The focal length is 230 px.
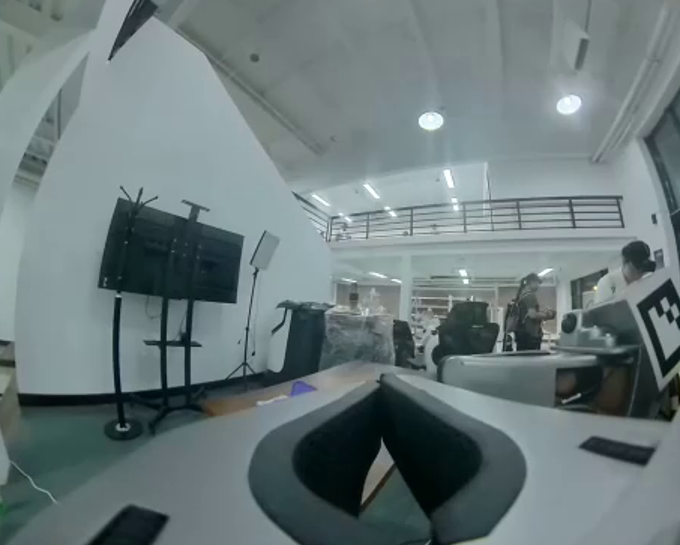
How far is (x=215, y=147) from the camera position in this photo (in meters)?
2.14

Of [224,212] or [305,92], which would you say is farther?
[305,92]

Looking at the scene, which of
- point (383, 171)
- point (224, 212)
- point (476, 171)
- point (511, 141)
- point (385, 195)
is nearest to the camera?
point (224, 212)

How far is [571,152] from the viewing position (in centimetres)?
332.5

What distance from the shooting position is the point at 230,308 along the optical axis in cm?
241.5

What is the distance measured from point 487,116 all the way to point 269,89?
5.08 metres

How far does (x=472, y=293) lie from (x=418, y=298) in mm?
1351

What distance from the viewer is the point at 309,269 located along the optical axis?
349.9cm

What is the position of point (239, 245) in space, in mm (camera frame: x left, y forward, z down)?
(999, 2201, -262)

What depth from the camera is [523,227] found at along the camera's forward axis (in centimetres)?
384.6

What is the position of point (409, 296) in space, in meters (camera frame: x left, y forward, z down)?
(-1.500, 4.782, 0.535)

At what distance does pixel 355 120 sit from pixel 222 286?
512.8 cm

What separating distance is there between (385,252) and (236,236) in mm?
3644

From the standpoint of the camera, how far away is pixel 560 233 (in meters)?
3.17

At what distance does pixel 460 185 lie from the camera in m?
5.95

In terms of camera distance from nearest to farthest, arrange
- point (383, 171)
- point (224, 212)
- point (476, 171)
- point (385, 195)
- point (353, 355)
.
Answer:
1. point (353, 355)
2. point (224, 212)
3. point (476, 171)
4. point (383, 171)
5. point (385, 195)

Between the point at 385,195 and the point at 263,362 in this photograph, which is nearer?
the point at 263,362

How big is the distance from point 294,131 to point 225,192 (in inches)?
179.10

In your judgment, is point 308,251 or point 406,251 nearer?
point 308,251

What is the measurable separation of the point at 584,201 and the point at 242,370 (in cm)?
685.2

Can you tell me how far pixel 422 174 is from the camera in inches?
239.02

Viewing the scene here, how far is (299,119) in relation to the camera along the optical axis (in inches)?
210.76

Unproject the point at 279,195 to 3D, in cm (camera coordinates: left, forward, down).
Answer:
(82.4, 297.4, -102.2)
